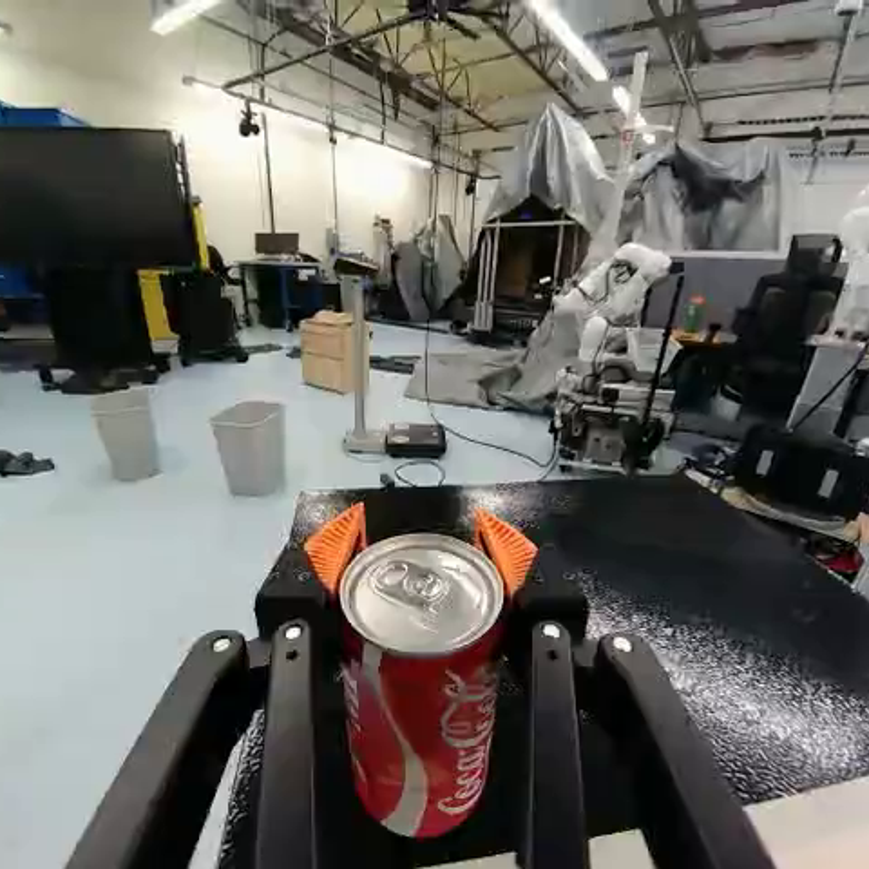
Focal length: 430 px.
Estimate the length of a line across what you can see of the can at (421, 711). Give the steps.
Real span ≈ 12.8 cm
Edges: (421, 534), (421, 837)
Span in pixels = 837 − 534 = 303 px
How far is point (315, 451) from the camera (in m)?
2.581
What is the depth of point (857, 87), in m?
5.194
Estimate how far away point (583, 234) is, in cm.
451.6
